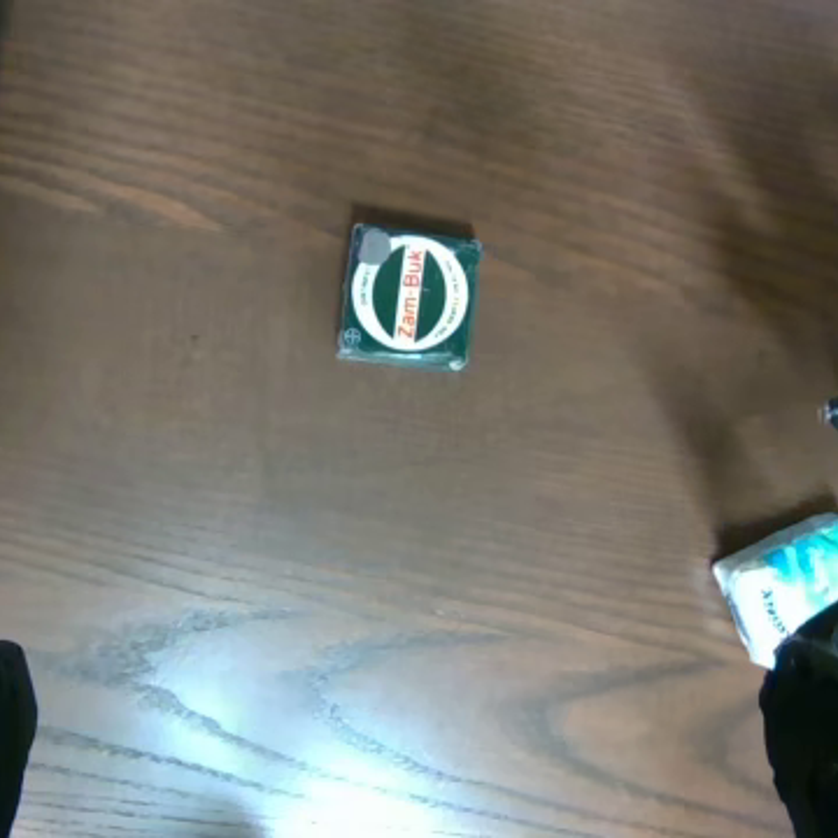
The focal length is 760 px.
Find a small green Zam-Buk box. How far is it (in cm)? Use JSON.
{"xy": [415, 268], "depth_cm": 36.3}
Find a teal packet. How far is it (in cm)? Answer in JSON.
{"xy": [808, 569], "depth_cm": 36.3}
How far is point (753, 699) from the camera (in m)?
0.389
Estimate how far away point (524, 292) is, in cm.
39.2
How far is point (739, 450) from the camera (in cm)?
39.8
